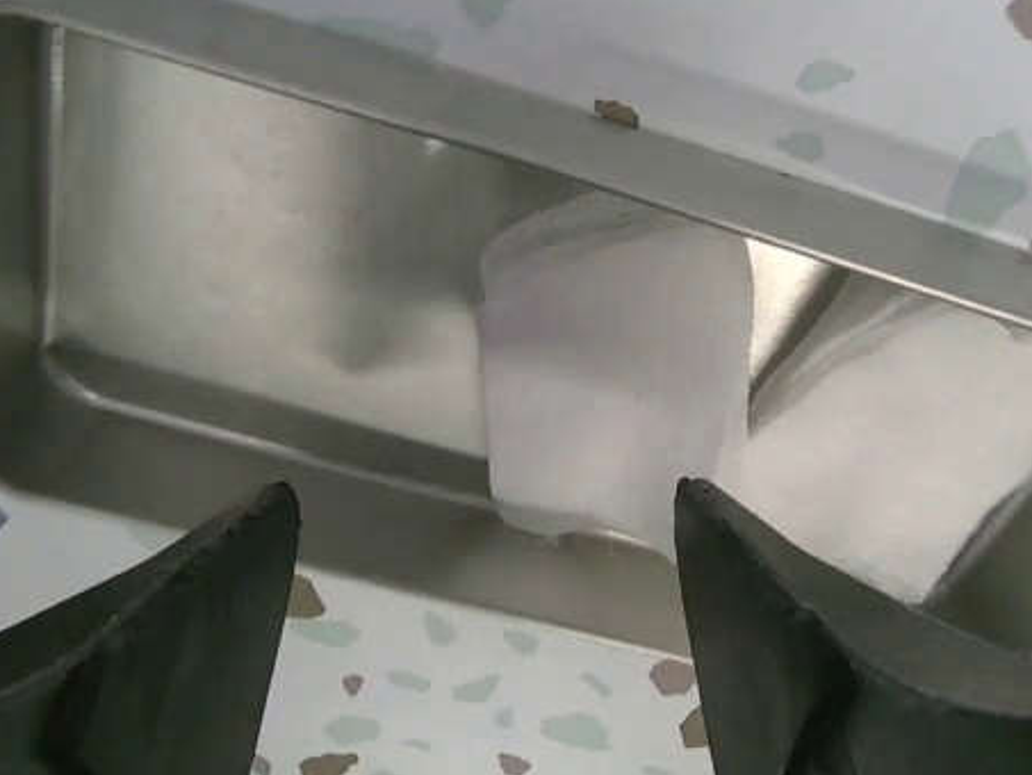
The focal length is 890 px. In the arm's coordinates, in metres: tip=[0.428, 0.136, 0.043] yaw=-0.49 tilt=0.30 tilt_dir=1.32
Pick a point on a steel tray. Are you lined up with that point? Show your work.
Steel tray: at (158, 429)
Going straight down, the gripper lands at: (500, 408)
Gap right in the image ≈ -0.070 m
Gap up in the image ≈ -0.011 m
Image right, in the arm's axes = (cos(yaw), sin(yaw)) = (cos(-0.49), sin(-0.49)) = (0.882, -0.471)
Image up, in the arm's axes = (-sin(yaw), cos(yaw)) = (0.471, 0.882)
Move = gap right × image right + gap up × image up = -0.070 × (0.882, -0.471) + (-0.011) × (0.471, 0.882) = (-0.067, 0.023) m
Goal = tip + move = (0.428, 0.136) + (-0.067, 0.023) = (0.361, 0.159) m
Distance to move = √((-0.067)² + 0.023²) = 0.071 m
Lined up (within 0.02 m)? 0.071 ≥ 0.02, so no
